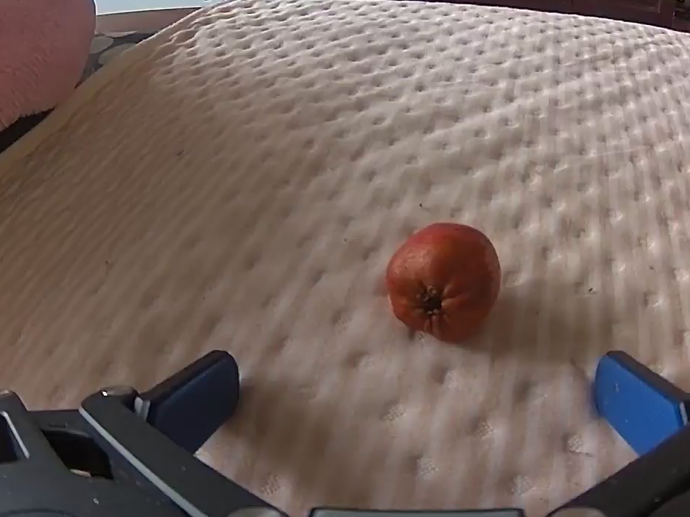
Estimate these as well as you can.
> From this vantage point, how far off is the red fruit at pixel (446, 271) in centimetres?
15.1 centimetres
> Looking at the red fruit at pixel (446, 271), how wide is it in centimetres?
3.2 centimetres
